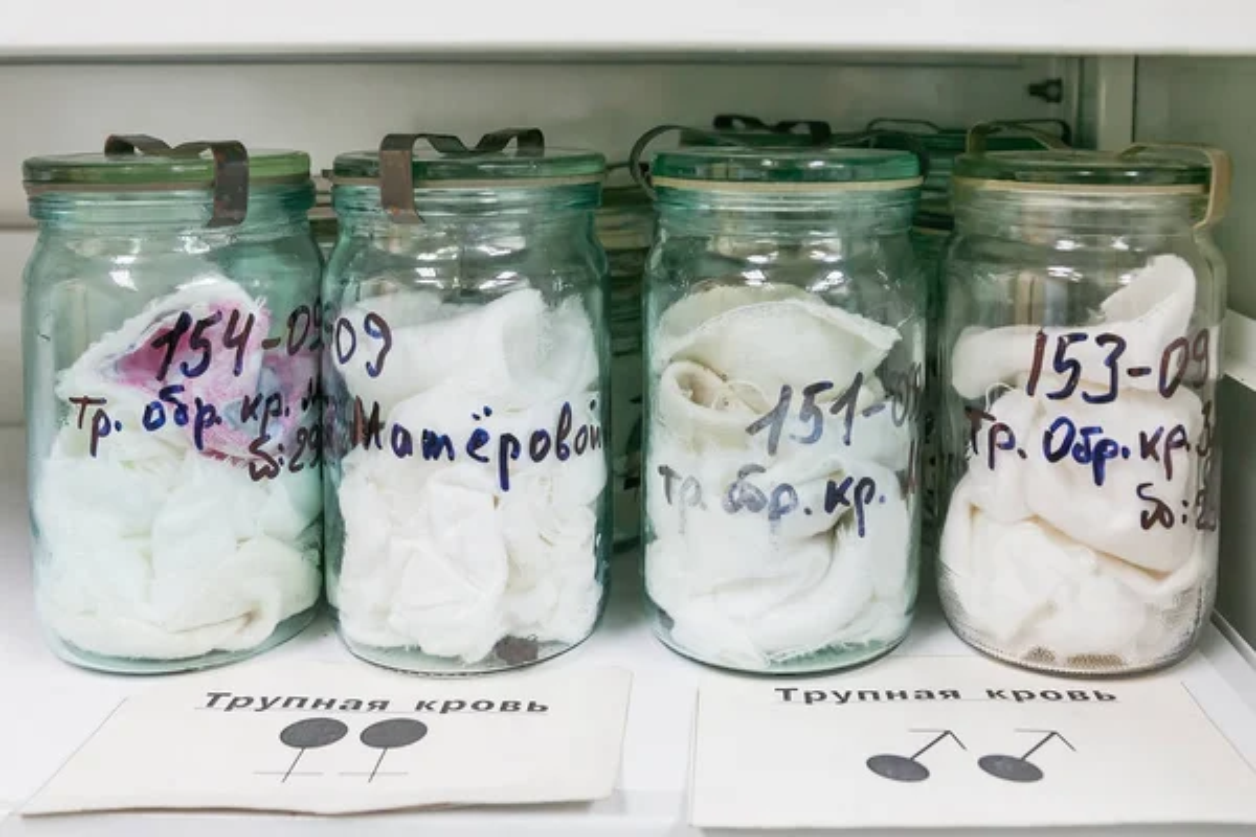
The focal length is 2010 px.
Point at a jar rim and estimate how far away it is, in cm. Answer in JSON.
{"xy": [155, 172], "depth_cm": 65.5}
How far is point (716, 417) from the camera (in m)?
0.669
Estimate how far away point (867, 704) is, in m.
0.663
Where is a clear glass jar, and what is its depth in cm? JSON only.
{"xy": [467, 402], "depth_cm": 66.8}
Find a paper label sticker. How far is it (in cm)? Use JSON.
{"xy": [350, 743], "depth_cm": 63.4}
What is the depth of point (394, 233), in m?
0.687
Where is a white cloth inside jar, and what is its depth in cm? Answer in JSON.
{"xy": [1062, 515], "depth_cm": 67.4}
